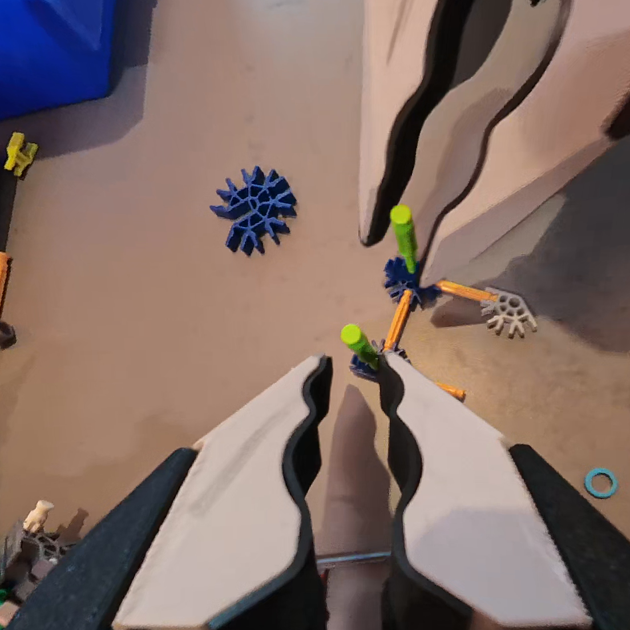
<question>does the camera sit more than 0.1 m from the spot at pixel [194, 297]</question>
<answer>Yes</answer>
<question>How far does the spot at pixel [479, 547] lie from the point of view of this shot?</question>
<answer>0.065 m</answer>
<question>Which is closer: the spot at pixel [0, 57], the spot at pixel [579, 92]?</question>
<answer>The spot at pixel [579, 92]</answer>
